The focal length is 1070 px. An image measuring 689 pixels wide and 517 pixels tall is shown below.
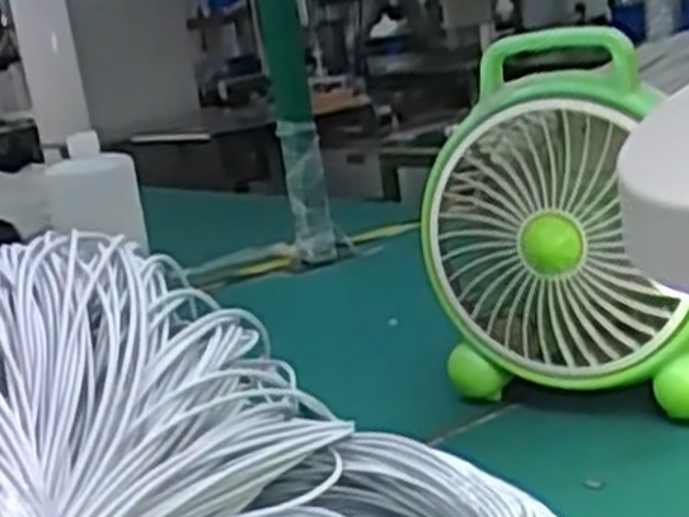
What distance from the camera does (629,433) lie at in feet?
2.363

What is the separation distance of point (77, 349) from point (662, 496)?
0.349 metres

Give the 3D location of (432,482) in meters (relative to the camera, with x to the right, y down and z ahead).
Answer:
(0.049, 0.125, 0.599)

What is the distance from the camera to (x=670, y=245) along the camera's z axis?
1.487 ft

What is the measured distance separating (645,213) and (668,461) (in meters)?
0.273

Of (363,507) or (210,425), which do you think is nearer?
(210,425)

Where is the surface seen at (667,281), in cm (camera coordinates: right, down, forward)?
(13.7, 1.0, 46.4)

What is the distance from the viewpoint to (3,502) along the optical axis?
414 mm

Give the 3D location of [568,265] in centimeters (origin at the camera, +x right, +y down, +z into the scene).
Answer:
(14.4, 0.5, 69.9)

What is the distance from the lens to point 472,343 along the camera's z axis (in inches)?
30.40

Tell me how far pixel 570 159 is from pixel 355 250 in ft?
1.865

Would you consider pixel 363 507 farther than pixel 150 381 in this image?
Yes

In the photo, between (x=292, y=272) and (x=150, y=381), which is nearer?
(x=150, y=381)

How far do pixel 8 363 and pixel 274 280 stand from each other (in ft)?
2.287

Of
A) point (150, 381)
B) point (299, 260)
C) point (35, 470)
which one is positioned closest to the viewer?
point (35, 470)

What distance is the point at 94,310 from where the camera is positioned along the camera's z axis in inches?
22.74

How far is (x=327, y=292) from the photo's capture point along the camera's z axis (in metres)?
1.195

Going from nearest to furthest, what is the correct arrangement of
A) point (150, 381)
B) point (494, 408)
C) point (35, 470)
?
1. point (35, 470)
2. point (150, 381)
3. point (494, 408)

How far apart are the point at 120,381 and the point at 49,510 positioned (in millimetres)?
106

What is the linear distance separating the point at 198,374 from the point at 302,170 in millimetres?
618

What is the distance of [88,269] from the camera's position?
0.594 meters

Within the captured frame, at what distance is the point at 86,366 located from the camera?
538mm

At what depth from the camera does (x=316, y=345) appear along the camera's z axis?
1.065 m
